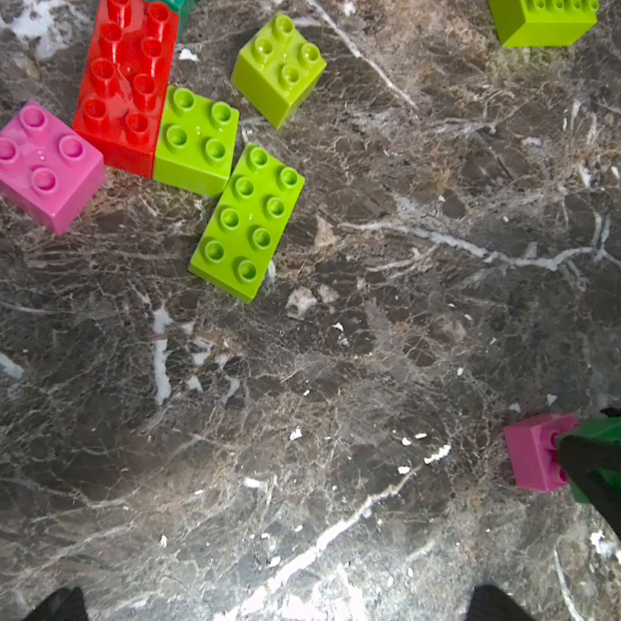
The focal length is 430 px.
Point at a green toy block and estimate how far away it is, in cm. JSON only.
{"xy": [234, 253], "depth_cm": 19.1}
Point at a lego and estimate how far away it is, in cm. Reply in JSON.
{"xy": [38, 162], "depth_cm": 16.0}
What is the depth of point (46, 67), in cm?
18.5
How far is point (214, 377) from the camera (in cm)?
19.2
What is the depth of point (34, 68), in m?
0.183
